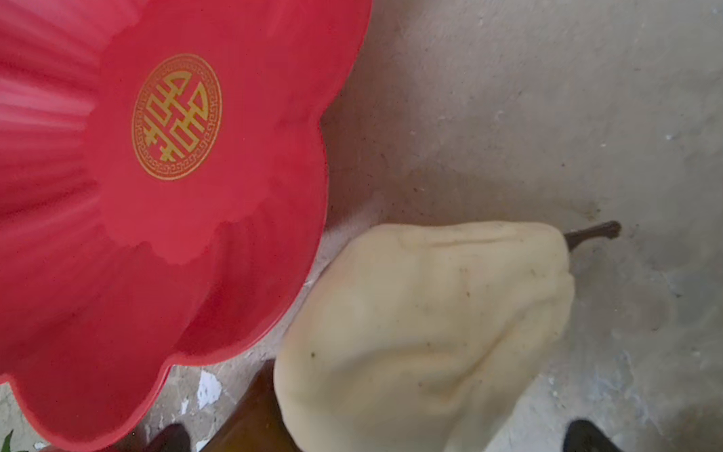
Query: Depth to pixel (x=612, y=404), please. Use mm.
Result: Approximately 143 millimetres.
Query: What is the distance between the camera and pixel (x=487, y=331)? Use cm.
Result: I'd say 11.6 centimetres.
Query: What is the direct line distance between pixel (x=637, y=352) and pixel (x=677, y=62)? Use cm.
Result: About 8.6 centimetres.
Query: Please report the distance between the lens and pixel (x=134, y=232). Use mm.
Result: It's about 234 millimetres away.
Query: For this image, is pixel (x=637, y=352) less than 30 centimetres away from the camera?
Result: yes
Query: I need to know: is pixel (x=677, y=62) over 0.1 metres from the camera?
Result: yes
